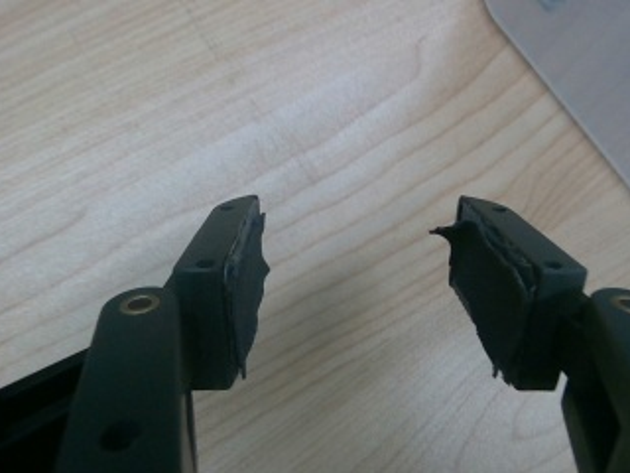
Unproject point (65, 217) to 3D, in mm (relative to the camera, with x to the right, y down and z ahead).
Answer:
(-80, -6, 140)

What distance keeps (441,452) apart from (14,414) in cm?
11.0

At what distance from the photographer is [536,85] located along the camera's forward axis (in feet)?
0.52

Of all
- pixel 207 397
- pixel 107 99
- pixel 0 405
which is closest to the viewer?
pixel 0 405

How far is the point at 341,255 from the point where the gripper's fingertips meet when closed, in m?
0.03

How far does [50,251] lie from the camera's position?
137 mm

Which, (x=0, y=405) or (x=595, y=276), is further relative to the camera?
(x=595, y=276)

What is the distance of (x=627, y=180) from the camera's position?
0.486ft

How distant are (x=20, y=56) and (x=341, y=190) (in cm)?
12.3

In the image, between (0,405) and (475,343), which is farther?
(475,343)

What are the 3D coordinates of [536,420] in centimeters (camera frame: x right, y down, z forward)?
(6.8, 5.7, 12.9)

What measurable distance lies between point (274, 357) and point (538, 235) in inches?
3.25

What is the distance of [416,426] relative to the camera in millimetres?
127

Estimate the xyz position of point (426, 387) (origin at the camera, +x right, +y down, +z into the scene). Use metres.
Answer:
(0.034, 0.046, 0.130)

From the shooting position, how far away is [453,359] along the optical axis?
5.22 inches

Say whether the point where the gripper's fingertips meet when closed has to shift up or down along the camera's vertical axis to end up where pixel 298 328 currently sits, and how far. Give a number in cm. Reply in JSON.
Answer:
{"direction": "down", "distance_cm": 2.1}

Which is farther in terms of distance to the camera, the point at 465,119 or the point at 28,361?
the point at 465,119

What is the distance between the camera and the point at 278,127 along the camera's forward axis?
0.493 ft

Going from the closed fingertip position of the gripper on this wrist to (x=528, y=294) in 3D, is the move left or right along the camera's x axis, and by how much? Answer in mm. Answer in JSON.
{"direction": "right", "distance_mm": 26}

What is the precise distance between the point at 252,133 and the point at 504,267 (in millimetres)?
98

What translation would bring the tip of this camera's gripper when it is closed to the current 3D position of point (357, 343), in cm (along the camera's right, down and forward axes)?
(0.0, 2.6, 2.0)

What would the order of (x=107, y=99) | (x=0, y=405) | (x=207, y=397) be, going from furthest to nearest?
(x=107, y=99)
(x=207, y=397)
(x=0, y=405)

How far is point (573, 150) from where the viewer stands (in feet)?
0.50

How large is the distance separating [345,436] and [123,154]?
11.6cm

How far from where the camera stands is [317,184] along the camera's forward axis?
0.15 meters

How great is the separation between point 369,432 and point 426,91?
118mm

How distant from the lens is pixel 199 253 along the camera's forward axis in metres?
0.08
